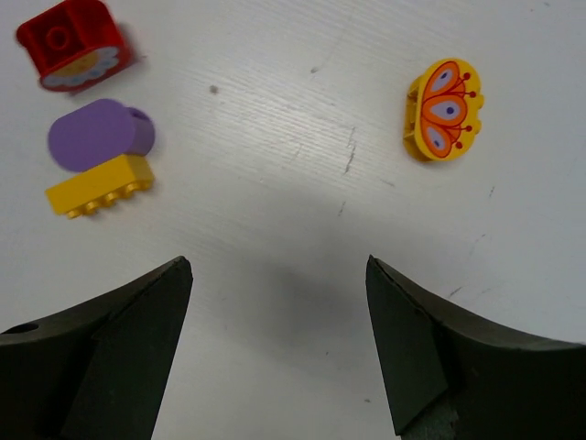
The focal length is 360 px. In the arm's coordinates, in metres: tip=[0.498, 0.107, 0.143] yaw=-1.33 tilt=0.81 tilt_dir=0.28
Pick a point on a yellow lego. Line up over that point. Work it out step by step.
Yellow lego: pixel (113, 181)
Where the gripper would land: (292, 234)
Offset right in the image ≈ -0.120 m
Offset up in the image ≈ 0.039 m
Image right, in the arm's axes = (cos(yaw), sin(yaw)) = (cos(-1.33), sin(-1.33)) = (0.238, -0.971)
Image up, in the arm's axes = (-sin(yaw), cos(yaw)) = (0.971, 0.238)
Move = offset right × image right + offset up × image up = -0.120 × (0.238, -0.971) + 0.039 × (0.971, 0.238) = (0.009, 0.126) m
Target = tip + move = (0.498, 0.107) + (0.009, 0.126) = (0.507, 0.233) m
Length of the move = √(0.009² + 0.126²) = 0.126 m
Lined up before the move (within 0.02 m)? 0.126 ≥ 0.02, so no
